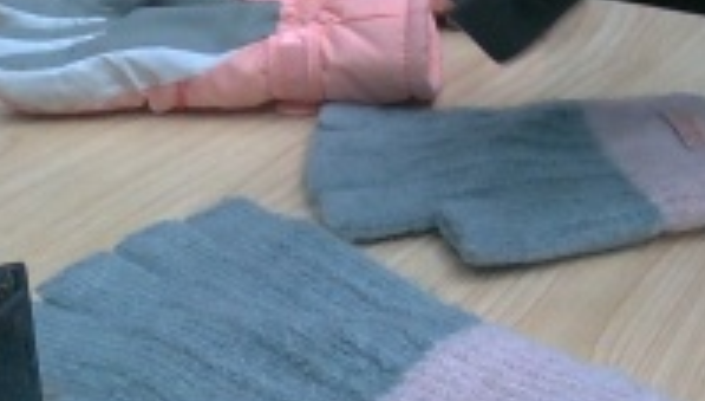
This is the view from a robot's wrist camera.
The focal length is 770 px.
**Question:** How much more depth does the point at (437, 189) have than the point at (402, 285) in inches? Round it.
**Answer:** 2

